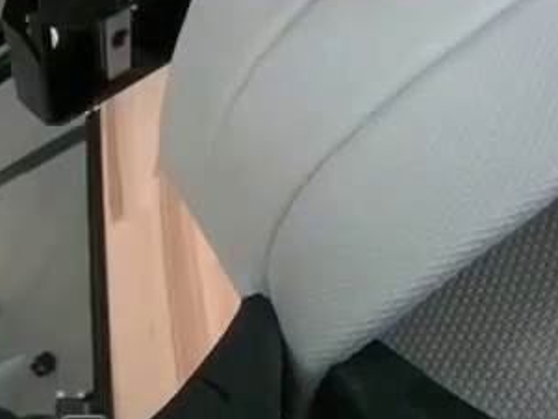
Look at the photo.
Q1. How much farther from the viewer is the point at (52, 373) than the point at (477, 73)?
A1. The point at (52, 373) is 1.674 m farther back.

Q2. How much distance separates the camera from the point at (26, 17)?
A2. It's 0.149 m away.

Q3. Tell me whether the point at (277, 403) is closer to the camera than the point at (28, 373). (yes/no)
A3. yes

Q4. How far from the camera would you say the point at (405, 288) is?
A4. That's 0.077 m.

